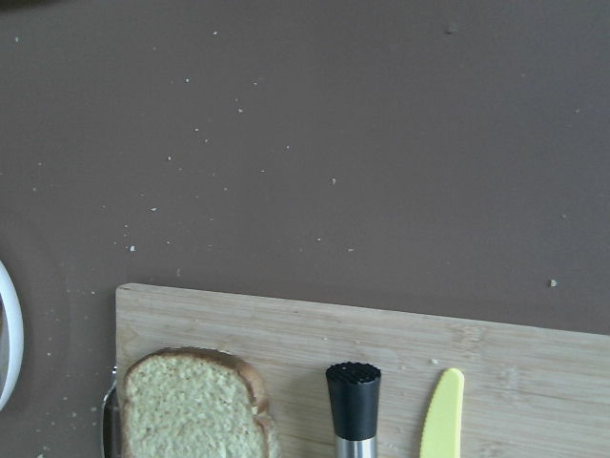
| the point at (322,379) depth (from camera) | 11.2 in |
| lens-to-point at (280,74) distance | 11.9 in |
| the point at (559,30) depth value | 9.9 in |
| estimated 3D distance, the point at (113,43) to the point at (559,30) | 12.3 in |
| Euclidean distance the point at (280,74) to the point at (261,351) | 7.4 in |
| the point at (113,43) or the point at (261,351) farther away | the point at (113,43) |
